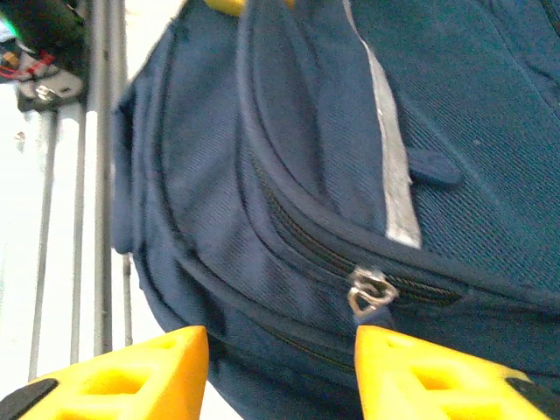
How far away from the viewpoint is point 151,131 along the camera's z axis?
12.9cm

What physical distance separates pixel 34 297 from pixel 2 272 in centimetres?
4.2

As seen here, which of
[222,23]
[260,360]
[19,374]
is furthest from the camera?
[19,374]

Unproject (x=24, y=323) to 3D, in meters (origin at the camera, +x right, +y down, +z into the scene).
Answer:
(-0.188, 0.080, 0.249)

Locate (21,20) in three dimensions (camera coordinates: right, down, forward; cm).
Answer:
(-24.9, -18.6, 32.8)

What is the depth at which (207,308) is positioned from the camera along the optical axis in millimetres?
123

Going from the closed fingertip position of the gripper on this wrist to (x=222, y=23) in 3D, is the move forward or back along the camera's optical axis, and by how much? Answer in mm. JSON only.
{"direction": "forward", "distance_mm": 59}

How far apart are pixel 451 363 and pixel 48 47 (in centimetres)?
44.8

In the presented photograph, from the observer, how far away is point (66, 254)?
268 mm

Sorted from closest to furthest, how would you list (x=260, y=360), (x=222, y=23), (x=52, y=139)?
(x=260, y=360)
(x=222, y=23)
(x=52, y=139)

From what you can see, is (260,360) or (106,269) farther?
(106,269)

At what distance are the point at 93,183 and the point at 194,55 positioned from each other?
0.202 metres

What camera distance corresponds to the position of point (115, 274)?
10.10 inches

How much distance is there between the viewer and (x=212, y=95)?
0.451ft

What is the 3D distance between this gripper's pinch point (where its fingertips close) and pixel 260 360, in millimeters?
32

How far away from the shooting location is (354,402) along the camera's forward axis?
0.120m

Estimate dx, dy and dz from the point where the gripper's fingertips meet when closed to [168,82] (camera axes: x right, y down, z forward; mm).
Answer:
(-45, -88, 43)

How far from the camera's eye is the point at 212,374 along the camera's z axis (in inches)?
4.86

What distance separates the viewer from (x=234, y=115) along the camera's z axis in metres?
0.131

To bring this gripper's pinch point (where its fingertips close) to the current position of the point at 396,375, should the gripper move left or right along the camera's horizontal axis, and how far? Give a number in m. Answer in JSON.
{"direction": "right", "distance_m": 0.022}

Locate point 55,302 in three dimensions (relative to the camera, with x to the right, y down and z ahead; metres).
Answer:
(-0.167, 0.066, 0.252)

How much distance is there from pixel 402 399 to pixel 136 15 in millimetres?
456

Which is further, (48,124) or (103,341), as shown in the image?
(48,124)

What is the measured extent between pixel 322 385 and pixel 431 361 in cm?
6.1

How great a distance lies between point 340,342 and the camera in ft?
0.354

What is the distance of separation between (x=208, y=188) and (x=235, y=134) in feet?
0.075

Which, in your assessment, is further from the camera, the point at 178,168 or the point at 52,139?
the point at 52,139
